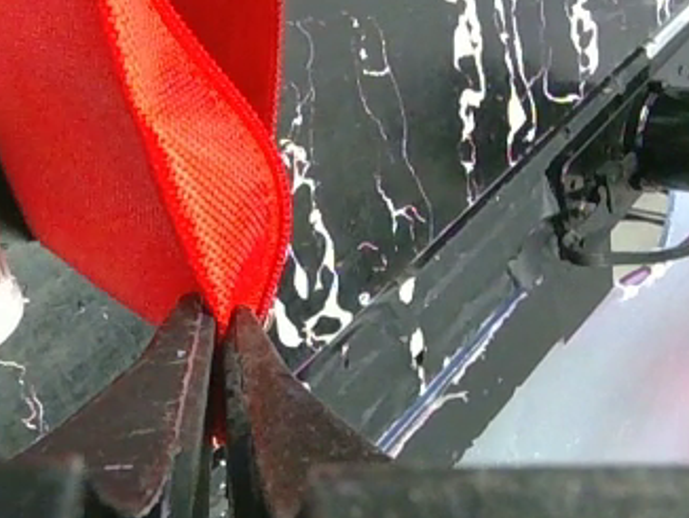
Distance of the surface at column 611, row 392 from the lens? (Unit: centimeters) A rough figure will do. 59 cm
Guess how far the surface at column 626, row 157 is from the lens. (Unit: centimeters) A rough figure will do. 52 cm
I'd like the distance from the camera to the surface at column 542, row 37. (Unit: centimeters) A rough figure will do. 44 cm
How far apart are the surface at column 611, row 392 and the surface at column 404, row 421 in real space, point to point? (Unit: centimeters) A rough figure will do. 23 cm
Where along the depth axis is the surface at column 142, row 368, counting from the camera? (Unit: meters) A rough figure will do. 0.11 m
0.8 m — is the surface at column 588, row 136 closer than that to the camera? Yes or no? Yes
